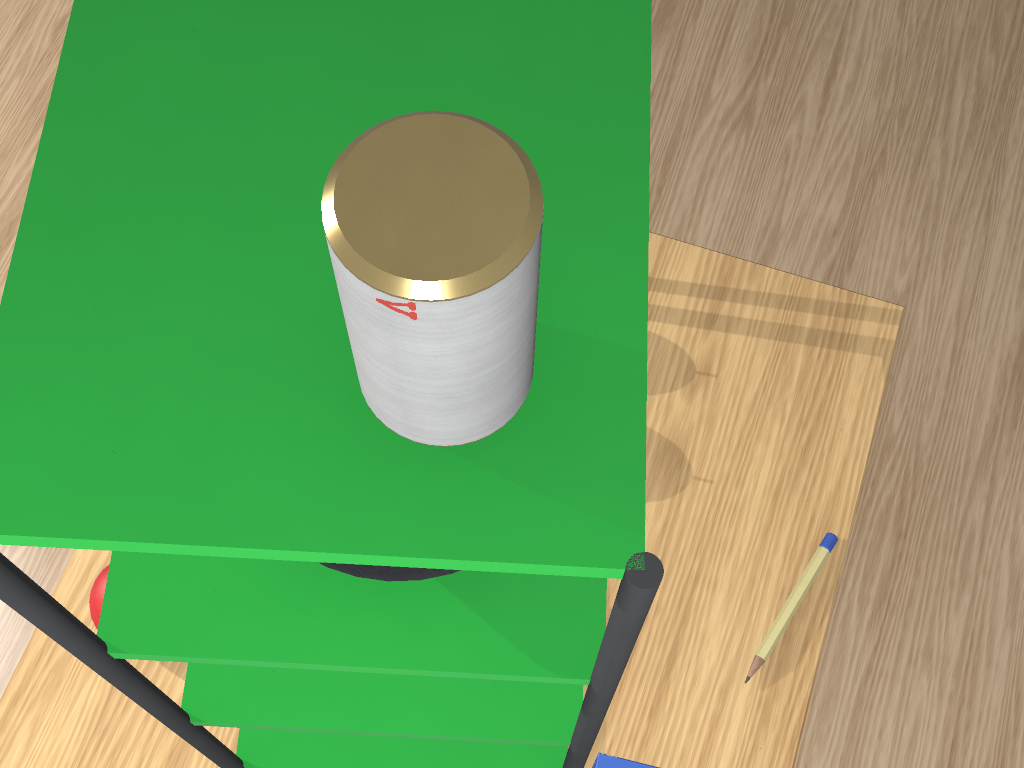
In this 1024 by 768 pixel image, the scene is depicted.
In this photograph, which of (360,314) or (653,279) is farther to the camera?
(653,279)

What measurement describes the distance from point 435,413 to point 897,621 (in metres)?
1.577

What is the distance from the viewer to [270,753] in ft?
3.258

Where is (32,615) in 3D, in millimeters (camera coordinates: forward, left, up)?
(553, 202, -97)

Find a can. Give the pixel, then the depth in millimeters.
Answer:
[437, 272], 376 millimeters

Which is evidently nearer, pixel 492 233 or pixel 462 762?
pixel 492 233

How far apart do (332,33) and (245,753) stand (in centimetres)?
62.0

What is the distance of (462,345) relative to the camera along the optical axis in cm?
40.7

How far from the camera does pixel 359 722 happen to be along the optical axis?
2.680 feet

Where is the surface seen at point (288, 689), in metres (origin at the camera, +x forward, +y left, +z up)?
(0.825, 0.140, -0.192)

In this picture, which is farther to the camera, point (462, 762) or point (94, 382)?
point (462, 762)

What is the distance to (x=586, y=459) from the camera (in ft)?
1.588

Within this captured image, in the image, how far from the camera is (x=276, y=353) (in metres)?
0.500

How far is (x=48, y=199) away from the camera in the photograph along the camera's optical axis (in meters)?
0.528

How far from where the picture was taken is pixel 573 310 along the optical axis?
0.509 m

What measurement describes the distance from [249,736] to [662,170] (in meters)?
1.422

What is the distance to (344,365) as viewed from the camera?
499 mm

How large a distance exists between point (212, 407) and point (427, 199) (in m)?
0.150
